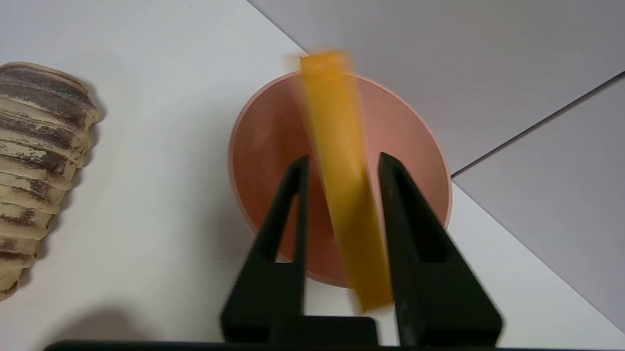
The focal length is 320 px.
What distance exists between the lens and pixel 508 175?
27.5 centimetres

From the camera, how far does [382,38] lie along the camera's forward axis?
0.266 m

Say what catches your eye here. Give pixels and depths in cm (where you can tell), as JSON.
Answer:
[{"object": "slice", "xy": [342, 171]}, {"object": "bowl", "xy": [263, 146], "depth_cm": 22.8}]

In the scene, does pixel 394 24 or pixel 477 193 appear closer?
pixel 394 24

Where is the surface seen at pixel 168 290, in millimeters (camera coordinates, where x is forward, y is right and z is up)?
(213, -99, -76)

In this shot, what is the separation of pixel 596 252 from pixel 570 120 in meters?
0.135

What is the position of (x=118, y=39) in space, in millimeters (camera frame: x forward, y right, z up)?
(283, -177, 125)

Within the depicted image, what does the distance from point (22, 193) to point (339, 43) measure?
0.863 feet

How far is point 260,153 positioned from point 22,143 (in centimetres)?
13.4

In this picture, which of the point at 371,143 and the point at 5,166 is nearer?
the point at 5,166

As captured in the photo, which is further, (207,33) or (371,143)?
(207,33)

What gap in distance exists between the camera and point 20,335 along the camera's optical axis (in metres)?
0.181

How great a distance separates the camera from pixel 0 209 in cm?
16.7

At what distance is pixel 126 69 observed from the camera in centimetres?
27.2

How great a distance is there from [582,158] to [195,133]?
11.65 inches

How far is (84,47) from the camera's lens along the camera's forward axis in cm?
27.0

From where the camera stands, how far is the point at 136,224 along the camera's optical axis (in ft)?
0.734

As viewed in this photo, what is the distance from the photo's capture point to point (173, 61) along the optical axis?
0.290 m
